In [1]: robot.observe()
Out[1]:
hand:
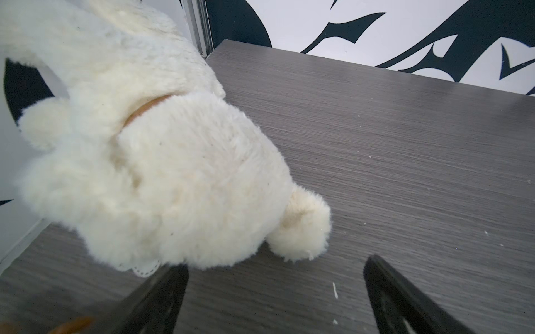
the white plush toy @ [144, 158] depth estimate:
86 mm.
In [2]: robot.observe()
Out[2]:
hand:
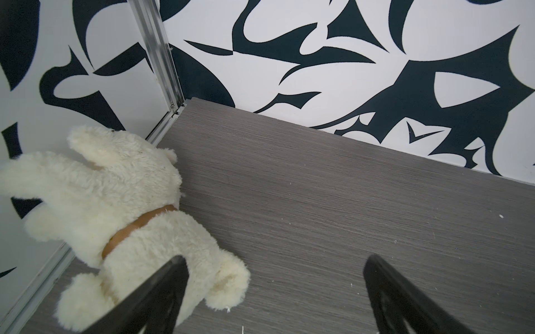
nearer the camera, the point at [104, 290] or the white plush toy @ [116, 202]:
The point at [104, 290].
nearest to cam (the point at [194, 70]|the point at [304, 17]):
The point at [304, 17].
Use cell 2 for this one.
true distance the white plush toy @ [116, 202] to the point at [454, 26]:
529 mm.
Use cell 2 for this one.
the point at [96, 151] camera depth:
222 mm.
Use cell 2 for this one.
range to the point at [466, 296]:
289 mm.
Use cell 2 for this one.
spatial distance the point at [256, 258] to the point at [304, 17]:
384 mm.
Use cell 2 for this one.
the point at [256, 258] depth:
281 mm.
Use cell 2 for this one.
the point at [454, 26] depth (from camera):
297 mm.
